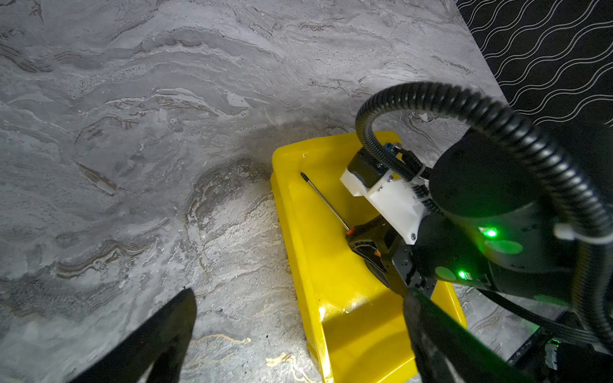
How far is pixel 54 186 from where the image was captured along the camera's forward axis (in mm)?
227

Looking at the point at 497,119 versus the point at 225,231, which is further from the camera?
the point at 225,231

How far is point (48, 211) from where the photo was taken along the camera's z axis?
0.722 ft

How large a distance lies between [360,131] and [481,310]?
0.397 meters

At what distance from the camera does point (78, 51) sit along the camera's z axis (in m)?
0.268

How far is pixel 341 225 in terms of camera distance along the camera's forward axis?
12.17 inches

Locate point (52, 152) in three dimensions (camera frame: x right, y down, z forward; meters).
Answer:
(-0.274, -0.028, 0.234)

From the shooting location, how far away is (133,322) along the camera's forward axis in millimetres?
217

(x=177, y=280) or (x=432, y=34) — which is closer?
(x=177, y=280)

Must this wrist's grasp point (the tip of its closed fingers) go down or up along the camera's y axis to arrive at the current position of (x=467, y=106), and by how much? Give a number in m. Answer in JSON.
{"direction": "up", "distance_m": 0.077}

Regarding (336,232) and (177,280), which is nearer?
(177,280)

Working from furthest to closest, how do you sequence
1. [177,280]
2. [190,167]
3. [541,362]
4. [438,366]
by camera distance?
1. [541,362]
2. [190,167]
3. [177,280]
4. [438,366]

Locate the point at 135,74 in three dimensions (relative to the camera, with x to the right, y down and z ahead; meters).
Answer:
(-0.220, -0.130, 0.281)

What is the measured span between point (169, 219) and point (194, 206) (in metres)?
0.029

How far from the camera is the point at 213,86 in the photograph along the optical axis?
0.310 meters

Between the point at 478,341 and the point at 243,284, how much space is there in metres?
0.238

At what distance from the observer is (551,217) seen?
0.099 meters

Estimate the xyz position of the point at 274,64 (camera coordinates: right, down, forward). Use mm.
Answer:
(-45, -179, 353)

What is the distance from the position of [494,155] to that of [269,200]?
9.17 inches

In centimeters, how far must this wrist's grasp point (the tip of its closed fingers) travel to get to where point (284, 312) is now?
19.5

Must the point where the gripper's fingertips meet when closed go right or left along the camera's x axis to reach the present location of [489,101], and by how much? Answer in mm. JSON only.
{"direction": "right", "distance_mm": 70}

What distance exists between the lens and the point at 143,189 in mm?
250

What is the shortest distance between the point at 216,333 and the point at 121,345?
8.24 inches

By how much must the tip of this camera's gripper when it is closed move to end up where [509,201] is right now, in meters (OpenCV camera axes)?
(0.100, -0.041, 0.009)

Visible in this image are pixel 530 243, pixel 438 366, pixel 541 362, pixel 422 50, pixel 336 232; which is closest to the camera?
pixel 438 366

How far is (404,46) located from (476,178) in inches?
18.01

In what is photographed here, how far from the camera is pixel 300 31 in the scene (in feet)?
1.273
